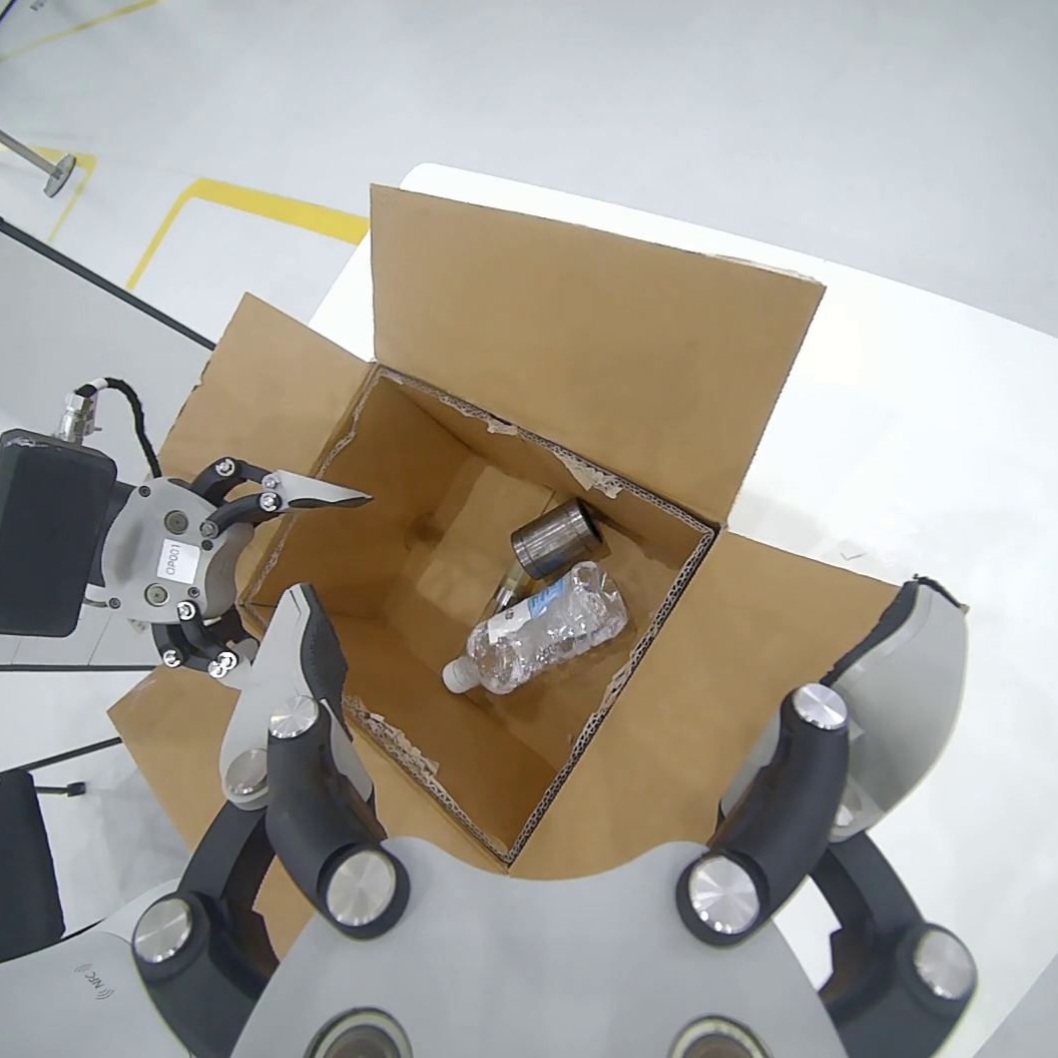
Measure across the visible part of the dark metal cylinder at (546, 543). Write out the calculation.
Actual size ≈ 7.7 cm
Endpoints: (517, 558), (593, 520)
Apparent size = √((593 - 517)² + (558 - 520)²) = 85 px
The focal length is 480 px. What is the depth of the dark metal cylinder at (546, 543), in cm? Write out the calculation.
Distance from the camera = focal length · actual size / apparent size = 480 · 7.7 / 85 = 43.5 cm
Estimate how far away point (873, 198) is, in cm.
103.2
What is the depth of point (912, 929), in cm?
6.4
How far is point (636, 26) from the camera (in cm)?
137.0
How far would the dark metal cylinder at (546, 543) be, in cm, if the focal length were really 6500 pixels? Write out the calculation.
Distance from the camera = focal length · actual size / apparent size = 6500 · 7.7 / 85 = 588.8 cm
